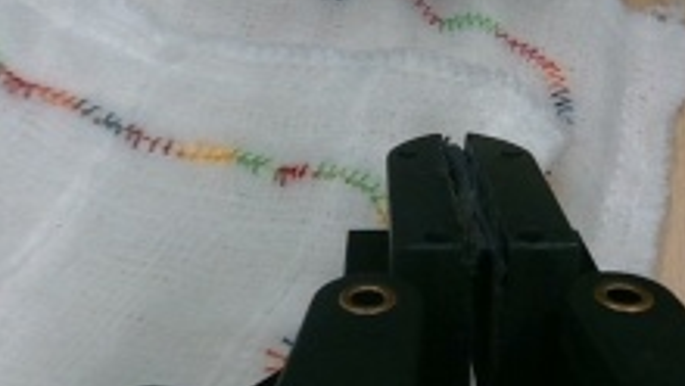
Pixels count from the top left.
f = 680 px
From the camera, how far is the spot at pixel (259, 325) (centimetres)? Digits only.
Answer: 13.1
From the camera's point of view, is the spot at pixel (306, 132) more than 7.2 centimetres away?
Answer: yes
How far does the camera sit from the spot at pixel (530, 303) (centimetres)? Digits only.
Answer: 8.3
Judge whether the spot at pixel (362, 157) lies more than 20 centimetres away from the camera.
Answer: no
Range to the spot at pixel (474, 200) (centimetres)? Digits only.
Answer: 10.0
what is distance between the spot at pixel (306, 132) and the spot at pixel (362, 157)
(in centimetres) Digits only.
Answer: 1.4
